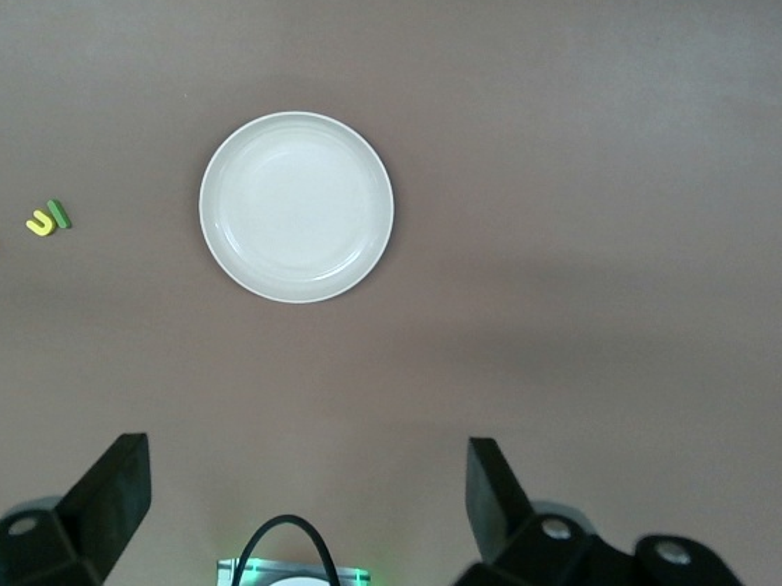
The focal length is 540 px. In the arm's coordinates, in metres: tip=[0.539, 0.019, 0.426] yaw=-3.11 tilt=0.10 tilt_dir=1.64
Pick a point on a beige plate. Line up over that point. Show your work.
Beige plate: at (295, 206)
Where the gripper would land: (333, 222)
Error right in the image ~ -0.039 m
Error up in the image ~ 0.017 m
Image right, in the arm's axes = (cos(yaw), sin(yaw)) = (cos(-3.11), sin(-3.11)) = (-1.000, -0.032)
Image up, in the arm's axes = (-sin(yaw), cos(yaw)) = (0.032, -1.000)
Move = error right * image right + error up * image up = -0.039 * (-1.000, -0.032) + 0.017 * (0.032, -1.000) = (0.040, -0.016) m
Goal = tip + move = (0.539, 0.019) + (0.040, -0.016) = (0.579, 0.003) m
Length of the move = sqrt(0.040**2 + (-0.016)**2) = 0.043 m
Lined up before moving (within 0.02 m)? 0.043 >= 0.02, so no
